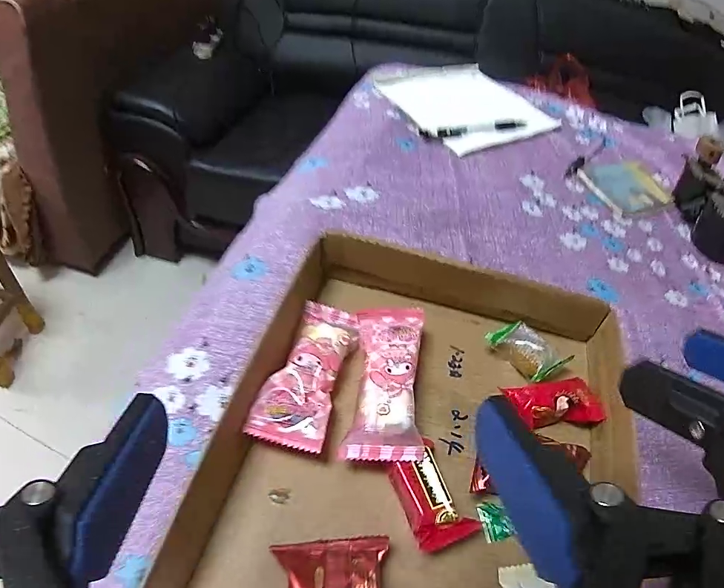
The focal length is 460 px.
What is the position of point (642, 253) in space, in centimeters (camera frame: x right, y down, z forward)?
(26.7, -3.5, 37.1)

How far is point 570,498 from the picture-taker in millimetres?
74

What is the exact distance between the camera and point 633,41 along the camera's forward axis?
1.098 meters

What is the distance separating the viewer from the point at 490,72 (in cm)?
120.4

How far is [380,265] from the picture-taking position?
295 millimetres

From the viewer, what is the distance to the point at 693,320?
0.313 m

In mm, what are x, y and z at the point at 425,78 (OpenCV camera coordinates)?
(89, -284, 556)

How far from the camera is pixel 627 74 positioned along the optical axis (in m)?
1.157

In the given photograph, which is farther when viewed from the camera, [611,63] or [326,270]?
[611,63]

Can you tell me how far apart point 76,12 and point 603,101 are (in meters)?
1.502

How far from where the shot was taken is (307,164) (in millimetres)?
409

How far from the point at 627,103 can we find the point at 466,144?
1132mm

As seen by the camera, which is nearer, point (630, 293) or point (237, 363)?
point (237, 363)

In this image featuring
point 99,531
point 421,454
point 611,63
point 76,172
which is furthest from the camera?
point 611,63

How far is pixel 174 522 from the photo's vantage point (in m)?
0.161

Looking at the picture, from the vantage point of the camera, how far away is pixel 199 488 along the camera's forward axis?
18.0cm

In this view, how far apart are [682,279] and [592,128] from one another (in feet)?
0.893

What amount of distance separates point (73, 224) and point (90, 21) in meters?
0.577

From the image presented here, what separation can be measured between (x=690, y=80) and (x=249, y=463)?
1.659 metres

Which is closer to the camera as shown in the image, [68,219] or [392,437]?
[392,437]

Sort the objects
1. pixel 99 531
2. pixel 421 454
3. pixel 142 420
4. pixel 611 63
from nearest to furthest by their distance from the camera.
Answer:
pixel 99 531, pixel 142 420, pixel 421 454, pixel 611 63

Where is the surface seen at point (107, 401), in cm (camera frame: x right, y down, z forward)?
(-64.9, 28.7, 102.3)

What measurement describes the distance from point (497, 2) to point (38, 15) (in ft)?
4.109
